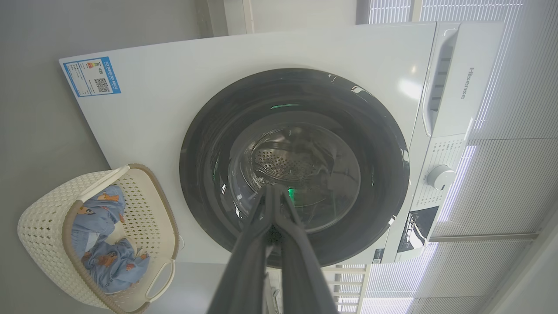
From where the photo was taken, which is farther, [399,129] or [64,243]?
[399,129]

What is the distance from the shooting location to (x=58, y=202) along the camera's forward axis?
339 millimetres

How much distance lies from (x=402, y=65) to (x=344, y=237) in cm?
38.5

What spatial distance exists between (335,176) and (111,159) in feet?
1.74

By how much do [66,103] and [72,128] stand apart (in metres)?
0.05

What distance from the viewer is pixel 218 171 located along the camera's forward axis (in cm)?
46.5

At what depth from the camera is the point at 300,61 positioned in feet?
1.19

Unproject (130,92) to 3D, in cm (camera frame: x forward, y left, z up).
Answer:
(41.2, 29.4, 15.0)

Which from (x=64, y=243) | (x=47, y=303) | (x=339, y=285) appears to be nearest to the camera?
(x=64, y=243)

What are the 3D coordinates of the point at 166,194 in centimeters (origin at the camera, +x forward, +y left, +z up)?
(53.5, 28.5, -6.6)

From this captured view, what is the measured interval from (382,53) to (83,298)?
69.1cm

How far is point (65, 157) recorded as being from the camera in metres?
0.42

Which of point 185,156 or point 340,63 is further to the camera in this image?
point 185,156

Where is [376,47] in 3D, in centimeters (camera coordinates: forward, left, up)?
(34.8, -16.1, 20.2)

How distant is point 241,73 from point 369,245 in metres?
0.47

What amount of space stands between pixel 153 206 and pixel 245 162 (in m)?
0.27

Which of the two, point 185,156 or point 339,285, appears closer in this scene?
point 185,156

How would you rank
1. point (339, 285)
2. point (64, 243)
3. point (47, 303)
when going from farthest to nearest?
1. point (339, 285)
2. point (47, 303)
3. point (64, 243)

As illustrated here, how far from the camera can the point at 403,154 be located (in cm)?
40.0

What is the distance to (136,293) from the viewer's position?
1.557 feet

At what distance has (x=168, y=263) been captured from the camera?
0.55 meters

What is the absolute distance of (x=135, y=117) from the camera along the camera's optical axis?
0.44 metres

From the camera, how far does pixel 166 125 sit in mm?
442
